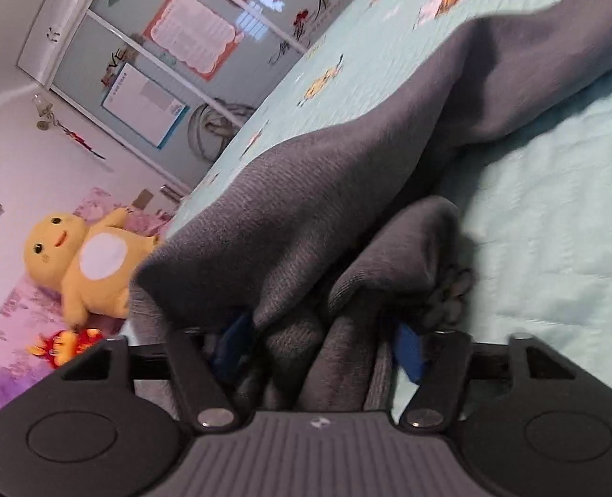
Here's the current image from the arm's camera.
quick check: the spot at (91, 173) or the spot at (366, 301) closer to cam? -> The spot at (366, 301)
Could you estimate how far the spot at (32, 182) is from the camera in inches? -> 63.9 inches
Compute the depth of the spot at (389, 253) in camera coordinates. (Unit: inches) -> 4.3 inches
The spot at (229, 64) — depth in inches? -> 83.6 inches
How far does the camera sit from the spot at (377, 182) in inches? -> 4.8 inches
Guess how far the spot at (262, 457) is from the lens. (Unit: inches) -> 2.0 inches
